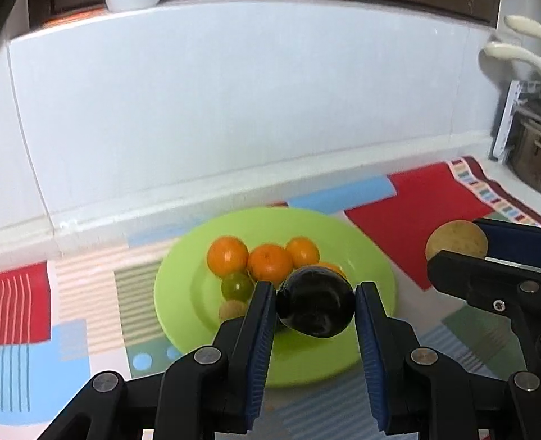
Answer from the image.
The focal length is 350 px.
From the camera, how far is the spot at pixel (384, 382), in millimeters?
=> 74 mm
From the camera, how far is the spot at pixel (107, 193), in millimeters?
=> 340 mm
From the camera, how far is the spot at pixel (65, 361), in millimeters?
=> 247 mm
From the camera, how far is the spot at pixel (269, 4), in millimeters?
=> 296 mm
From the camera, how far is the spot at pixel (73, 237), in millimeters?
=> 331 mm
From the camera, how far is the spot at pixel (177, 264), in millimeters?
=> 327 mm
